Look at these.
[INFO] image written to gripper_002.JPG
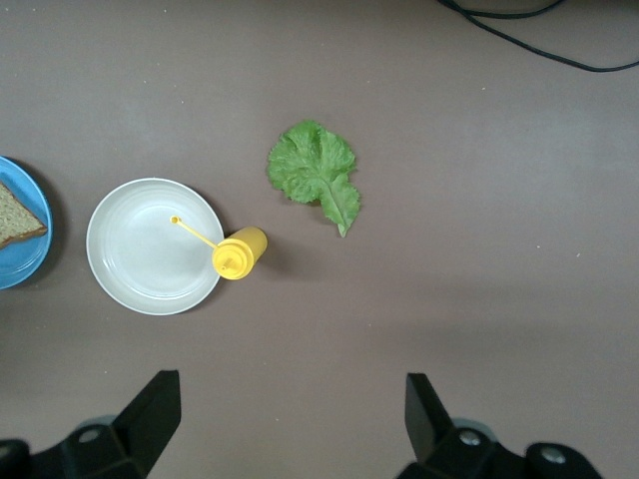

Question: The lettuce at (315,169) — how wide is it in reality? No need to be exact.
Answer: 15 centimeters

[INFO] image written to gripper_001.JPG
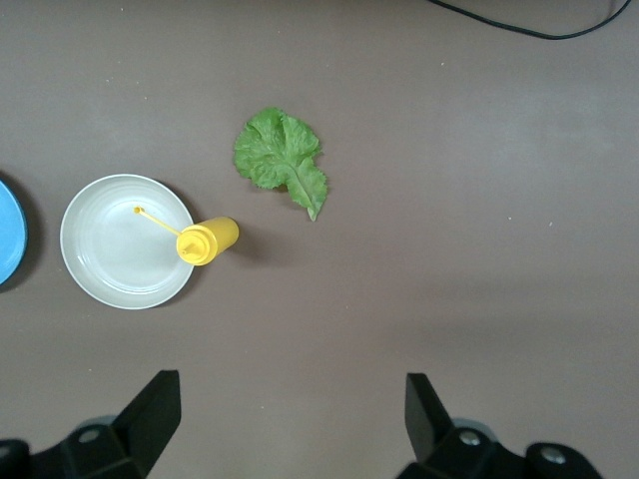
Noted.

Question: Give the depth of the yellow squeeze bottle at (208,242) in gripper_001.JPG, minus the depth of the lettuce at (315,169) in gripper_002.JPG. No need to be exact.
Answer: -12 centimeters

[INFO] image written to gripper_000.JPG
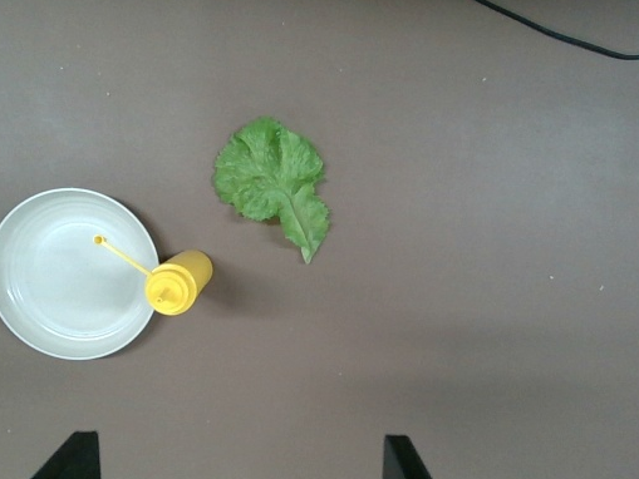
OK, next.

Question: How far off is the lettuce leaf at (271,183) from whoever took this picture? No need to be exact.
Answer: 55 centimeters

